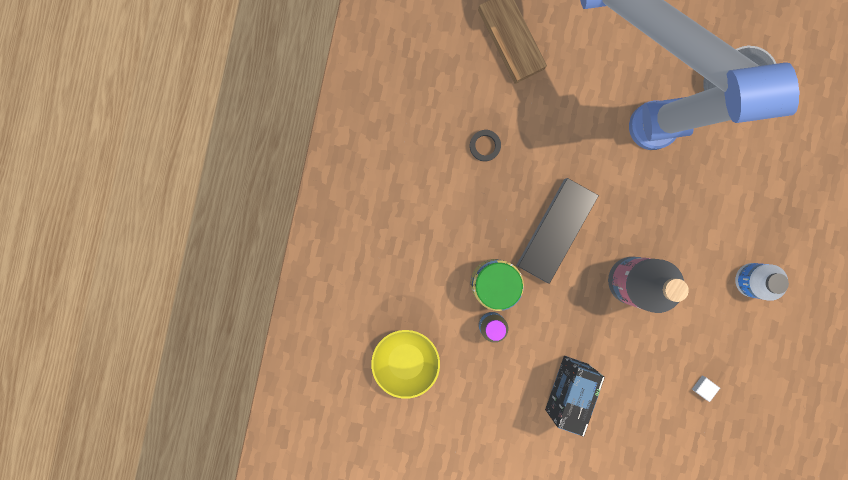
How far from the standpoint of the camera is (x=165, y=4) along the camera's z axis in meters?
2.297

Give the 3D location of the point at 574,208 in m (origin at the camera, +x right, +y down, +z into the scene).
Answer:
(0.233, -0.049, 1.653)

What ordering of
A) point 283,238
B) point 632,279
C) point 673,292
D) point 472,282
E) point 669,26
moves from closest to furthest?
point 669,26, point 673,292, point 632,279, point 472,282, point 283,238

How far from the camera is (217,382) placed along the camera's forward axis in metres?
2.301

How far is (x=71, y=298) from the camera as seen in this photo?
7.546 feet

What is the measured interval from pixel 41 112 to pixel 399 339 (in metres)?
1.085

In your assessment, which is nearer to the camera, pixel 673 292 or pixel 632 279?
pixel 673 292

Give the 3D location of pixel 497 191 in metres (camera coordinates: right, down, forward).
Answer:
(0.116, -0.077, 1.693)

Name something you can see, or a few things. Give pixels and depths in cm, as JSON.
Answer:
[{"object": "box", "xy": [574, 395], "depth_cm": 153.5}, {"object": "jar", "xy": [497, 284], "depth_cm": 158.1}]

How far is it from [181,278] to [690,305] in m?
1.121

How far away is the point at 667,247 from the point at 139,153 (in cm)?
118.2

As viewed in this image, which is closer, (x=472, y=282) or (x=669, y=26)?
(x=669, y=26)

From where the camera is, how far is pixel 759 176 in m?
1.693

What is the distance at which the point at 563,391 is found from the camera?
1588mm

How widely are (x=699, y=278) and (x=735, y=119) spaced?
22.86 inches

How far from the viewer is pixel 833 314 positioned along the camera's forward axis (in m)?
1.694

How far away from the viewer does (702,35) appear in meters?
1.204

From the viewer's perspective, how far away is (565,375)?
1.618 m
